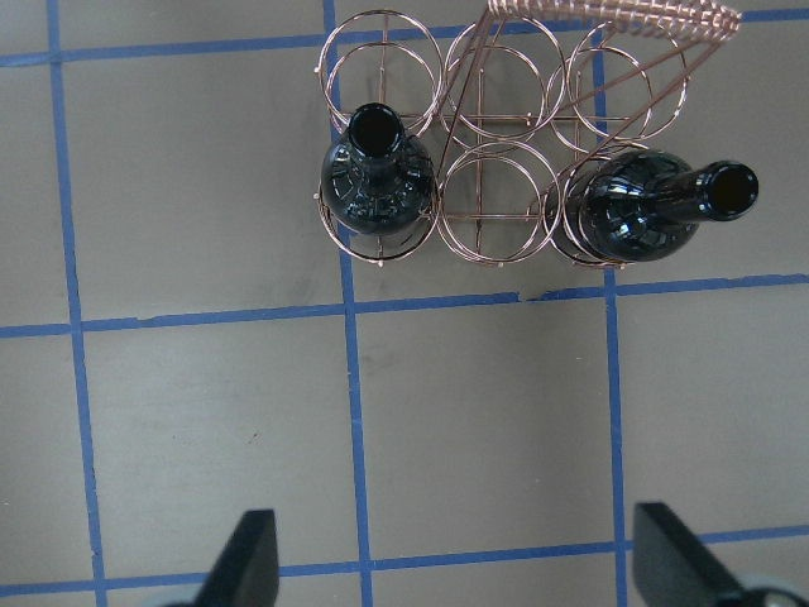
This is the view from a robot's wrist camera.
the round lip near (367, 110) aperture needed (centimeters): 2.5
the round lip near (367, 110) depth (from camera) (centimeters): 27.0
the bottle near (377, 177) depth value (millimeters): 316
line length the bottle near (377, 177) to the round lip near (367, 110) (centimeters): 5.0
